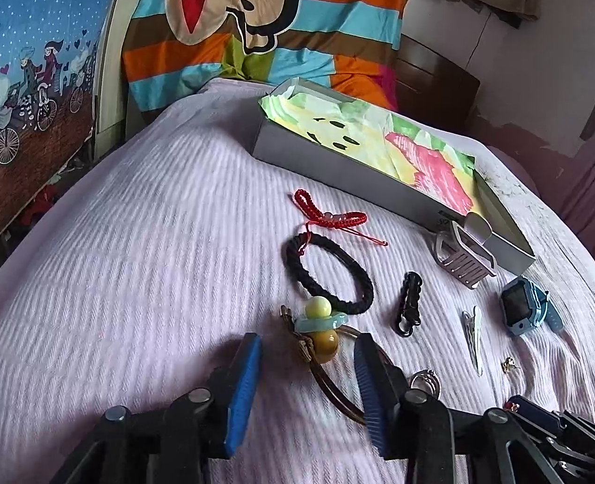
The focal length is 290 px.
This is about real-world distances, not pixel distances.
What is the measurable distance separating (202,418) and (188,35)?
1.269 meters

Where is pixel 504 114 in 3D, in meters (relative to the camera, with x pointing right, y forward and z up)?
(1.202, 1.251, 0.788)

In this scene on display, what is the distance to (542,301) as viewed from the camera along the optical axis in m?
0.217

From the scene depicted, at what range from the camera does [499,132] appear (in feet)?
4.214

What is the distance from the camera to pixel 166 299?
10.0 cm

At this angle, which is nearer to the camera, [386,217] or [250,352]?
[250,352]

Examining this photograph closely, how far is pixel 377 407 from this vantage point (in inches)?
2.80

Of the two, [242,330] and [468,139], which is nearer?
[242,330]

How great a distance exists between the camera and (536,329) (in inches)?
7.94

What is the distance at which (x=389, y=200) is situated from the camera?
0.234m

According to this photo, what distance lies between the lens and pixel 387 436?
0.200 ft

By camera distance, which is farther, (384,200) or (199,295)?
(384,200)

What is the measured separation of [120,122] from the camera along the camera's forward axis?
109.6 cm

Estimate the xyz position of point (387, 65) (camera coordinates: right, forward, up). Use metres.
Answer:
(0.454, 1.245, 0.932)

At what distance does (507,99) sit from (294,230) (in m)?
1.856

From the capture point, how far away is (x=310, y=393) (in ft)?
0.328

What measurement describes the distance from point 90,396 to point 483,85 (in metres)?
2.154

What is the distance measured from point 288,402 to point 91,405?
7.0 centimetres

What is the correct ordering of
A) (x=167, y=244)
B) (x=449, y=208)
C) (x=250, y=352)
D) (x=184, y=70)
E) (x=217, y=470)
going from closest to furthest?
(x=217, y=470)
(x=250, y=352)
(x=167, y=244)
(x=449, y=208)
(x=184, y=70)

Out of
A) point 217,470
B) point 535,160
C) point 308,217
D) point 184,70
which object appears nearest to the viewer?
point 217,470

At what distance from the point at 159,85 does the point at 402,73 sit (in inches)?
50.27

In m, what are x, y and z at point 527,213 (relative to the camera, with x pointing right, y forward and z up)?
(0.425, 0.407, 0.064)

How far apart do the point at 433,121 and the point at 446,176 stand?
1.468 meters
